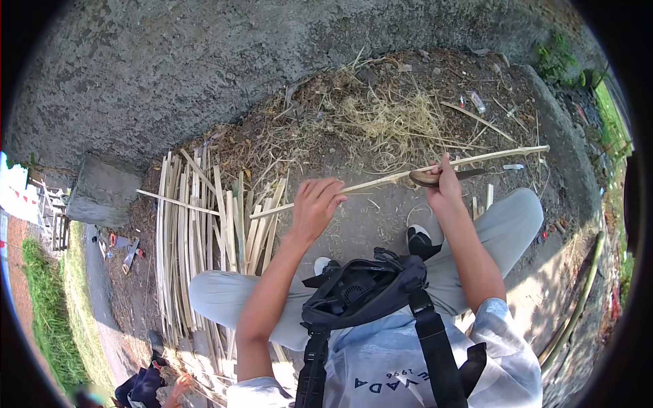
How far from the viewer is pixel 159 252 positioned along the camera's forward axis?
97.3 centimetres

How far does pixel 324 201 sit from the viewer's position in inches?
15.63

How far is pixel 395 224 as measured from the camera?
2.584 feet

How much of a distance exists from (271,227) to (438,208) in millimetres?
713

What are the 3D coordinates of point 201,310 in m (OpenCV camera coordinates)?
(-0.264, 0.240, 0.373)

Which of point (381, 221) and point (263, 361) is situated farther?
point (381, 221)

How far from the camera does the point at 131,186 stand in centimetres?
103.4

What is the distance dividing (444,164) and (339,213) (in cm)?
52.0

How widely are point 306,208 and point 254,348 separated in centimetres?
28.5

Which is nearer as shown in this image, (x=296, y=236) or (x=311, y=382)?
(x=311, y=382)

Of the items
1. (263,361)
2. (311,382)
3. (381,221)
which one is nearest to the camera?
(311,382)

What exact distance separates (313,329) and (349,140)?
2.457 feet

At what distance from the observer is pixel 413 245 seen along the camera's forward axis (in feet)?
2.334

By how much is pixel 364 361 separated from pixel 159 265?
4.136 feet

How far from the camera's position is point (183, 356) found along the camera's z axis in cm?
88.7

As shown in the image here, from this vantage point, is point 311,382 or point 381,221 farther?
point 381,221

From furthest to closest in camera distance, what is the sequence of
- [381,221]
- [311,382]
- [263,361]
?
[381,221], [263,361], [311,382]

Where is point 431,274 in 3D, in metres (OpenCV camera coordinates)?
(0.250, 0.155, 0.402)

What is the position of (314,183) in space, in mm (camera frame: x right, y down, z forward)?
(-10, -42, 413)

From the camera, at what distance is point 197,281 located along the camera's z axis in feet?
1.279

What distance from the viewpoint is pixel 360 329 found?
38.4 cm

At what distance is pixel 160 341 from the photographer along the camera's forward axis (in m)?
0.905

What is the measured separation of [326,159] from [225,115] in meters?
0.641
